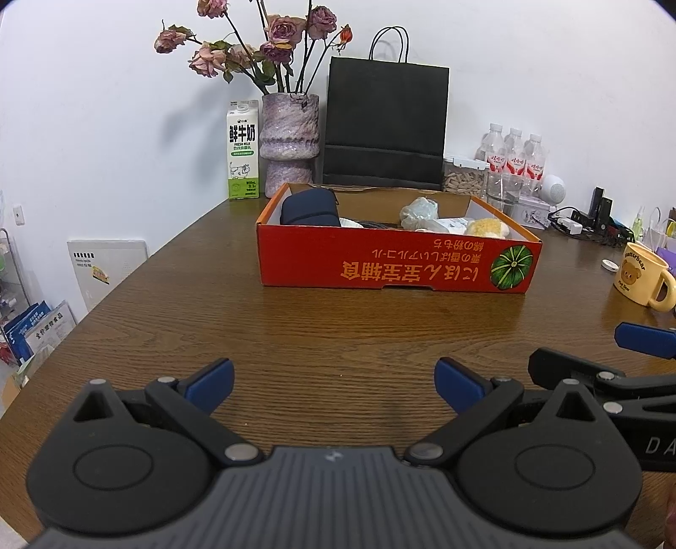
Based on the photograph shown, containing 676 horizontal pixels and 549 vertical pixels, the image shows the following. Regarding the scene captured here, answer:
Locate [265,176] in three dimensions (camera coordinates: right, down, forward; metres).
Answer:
(-0.169, -0.255, 0.722)

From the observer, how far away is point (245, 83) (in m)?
0.66

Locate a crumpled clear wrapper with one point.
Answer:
[418, 209]

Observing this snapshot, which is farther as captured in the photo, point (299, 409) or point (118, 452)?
point (299, 409)

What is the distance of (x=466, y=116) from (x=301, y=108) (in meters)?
0.41

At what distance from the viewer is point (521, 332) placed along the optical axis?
283 millimetres

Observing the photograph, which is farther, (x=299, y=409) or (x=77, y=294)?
(x=77, y=294)

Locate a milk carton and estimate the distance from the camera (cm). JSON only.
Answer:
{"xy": [243, 150], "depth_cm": 65.2}

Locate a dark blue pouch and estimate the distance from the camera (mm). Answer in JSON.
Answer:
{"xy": [311, 207], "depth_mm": 382}

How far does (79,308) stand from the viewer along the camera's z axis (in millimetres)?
1045

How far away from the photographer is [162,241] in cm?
88.0

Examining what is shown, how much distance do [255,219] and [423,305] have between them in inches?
14.52

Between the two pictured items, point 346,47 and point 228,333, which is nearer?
point 228,333

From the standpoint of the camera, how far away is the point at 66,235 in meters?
0.88

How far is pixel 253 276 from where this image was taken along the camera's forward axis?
1.204 feet

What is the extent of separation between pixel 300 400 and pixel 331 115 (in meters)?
0.58

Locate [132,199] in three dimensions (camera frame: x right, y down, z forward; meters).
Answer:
(-0.635, -0.261, 0.817)

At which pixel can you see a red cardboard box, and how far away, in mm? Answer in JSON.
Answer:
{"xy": [393, 266], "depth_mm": 330}

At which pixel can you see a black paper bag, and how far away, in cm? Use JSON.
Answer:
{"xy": [387, 127], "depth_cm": 60.1}

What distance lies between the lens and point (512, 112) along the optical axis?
0.64m

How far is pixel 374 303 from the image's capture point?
32.2cm

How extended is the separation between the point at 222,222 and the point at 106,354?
361mm
